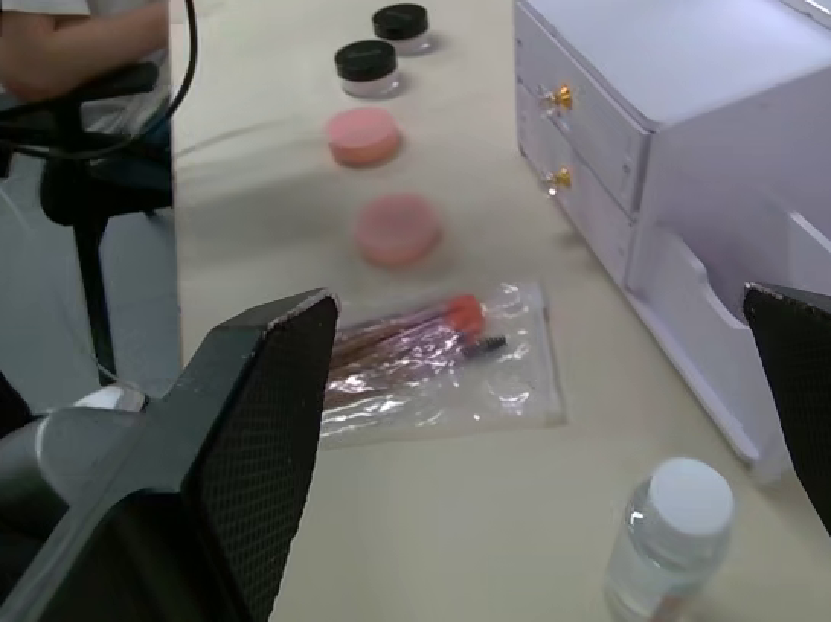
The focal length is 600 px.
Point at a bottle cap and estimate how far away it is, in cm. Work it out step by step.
Pixel: (689, 508)
Edge pixels: (686, 556), (693, 460)
Size in the image = √((693 - 686)² + (556 - 460)²) = 96 px
Physical size ≈ 2.9 cm
Distance from the camera = focal length · physical size / size in the image = 600 · 2.9 / 96 = 18.1 cm
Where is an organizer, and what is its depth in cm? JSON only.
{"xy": [784, 112], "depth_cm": 27.7}
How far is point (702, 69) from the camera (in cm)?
28.8
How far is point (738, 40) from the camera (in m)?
0.30
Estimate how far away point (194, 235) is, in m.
0.42
